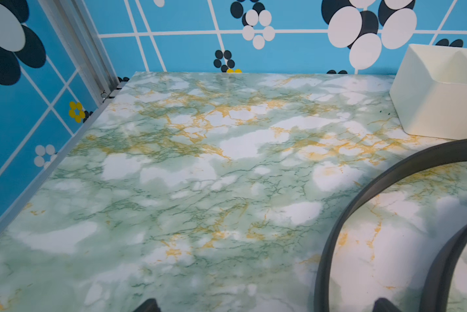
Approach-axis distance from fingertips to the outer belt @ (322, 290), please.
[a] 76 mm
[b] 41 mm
[b]
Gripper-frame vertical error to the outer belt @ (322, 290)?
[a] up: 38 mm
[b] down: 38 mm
[b]
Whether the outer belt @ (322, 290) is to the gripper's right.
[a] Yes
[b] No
[a]
